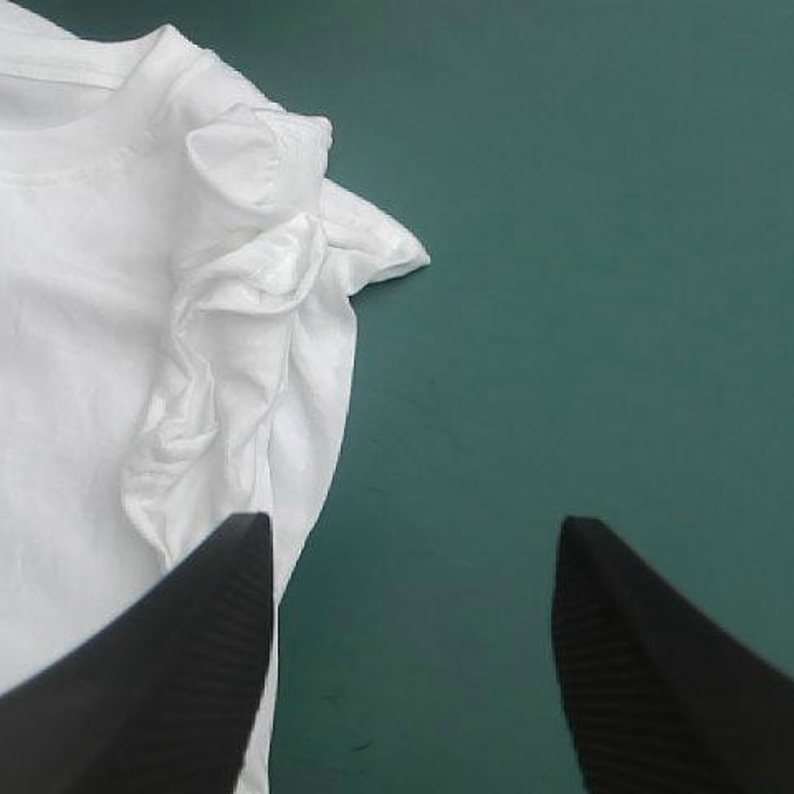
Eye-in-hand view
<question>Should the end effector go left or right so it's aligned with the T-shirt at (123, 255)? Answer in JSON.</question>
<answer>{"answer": "left"}</answer>
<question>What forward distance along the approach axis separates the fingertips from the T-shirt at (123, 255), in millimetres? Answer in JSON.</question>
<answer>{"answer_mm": 242}</answer>
